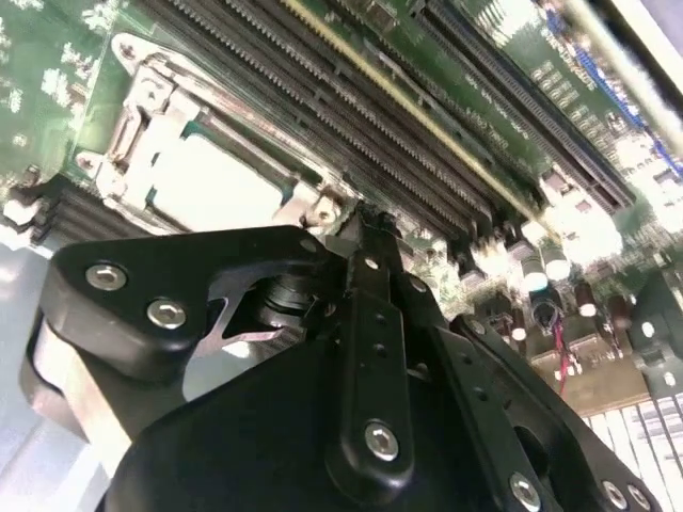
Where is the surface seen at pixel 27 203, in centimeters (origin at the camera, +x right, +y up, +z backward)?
(-12.3, 2.0, -16.5)

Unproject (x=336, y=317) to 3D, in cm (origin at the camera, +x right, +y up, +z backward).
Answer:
(-0.1, -1.5, -9.9)

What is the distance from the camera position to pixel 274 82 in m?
0.129

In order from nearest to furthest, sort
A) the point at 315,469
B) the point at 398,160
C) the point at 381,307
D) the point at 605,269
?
the point at 315,469
the point at 381,307
the point at 398,160
the point at 605,269

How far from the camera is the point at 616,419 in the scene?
0.522 ft

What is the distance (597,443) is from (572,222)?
3.29 inches

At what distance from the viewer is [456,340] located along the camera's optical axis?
9.7 centimetres

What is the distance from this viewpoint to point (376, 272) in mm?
119

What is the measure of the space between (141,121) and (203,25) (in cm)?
4.1

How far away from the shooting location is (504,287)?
0.176 m

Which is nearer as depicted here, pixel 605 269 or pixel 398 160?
pixel 398 160

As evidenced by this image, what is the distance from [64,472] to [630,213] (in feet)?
0.756

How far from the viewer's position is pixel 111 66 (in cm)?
13.6

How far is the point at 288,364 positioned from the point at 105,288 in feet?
0.110

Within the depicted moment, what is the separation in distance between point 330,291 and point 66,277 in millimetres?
65

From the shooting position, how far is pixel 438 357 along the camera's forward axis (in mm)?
90

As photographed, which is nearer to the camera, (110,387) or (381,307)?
(110,387)

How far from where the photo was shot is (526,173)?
0.138m

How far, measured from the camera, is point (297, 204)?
0.155 meters

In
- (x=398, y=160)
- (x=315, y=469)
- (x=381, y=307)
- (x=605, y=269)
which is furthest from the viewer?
(x=605, y=269)

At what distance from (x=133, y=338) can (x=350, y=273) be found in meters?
0.060

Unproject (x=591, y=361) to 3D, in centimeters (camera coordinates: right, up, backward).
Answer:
(10.5, -4.5, -17.5)

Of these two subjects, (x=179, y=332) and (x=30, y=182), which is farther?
(x=30, y=182)
